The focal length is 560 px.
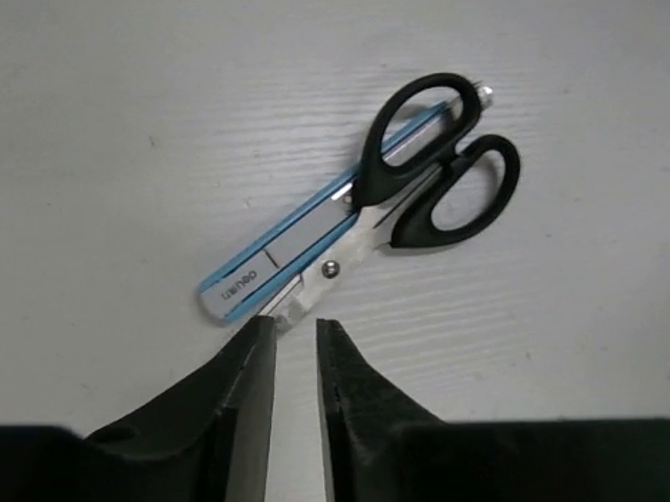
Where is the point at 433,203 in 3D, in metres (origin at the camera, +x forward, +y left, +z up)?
(0.217, -0.038, 0.018)

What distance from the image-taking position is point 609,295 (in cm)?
24.0

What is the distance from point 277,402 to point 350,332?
0.04m

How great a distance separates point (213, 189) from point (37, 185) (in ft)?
0.21

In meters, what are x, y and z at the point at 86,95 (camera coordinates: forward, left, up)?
(0.206, 0.093, 0.058)

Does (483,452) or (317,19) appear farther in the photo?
(317,19)

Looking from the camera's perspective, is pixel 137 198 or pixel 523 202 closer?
pixel 137 198

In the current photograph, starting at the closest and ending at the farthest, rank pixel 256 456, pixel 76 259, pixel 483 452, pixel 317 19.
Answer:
1. pixel 483 452
2. pixel 256 456
3. pixel 76 259
4. pixel 317 19

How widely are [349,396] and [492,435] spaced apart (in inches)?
2.23

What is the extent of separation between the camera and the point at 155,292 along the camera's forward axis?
20.4 centimetres

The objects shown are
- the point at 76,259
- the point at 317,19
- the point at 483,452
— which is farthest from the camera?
the point at 317,19

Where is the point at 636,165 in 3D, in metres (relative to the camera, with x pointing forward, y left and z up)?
(0.248, -0.131, 0.037)

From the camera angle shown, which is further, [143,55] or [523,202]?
[523,202]

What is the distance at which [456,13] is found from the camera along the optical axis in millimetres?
237

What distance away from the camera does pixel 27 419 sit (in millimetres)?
192

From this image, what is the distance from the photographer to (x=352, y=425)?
76 mm

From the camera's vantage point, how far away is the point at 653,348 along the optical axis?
242 mm

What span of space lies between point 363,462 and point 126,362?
179 millimetres

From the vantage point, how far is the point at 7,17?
0.20 m

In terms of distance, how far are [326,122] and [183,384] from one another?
0.15 metres

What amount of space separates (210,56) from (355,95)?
0.06 meters

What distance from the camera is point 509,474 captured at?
0.106 feet

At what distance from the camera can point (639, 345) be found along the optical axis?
0.24 m
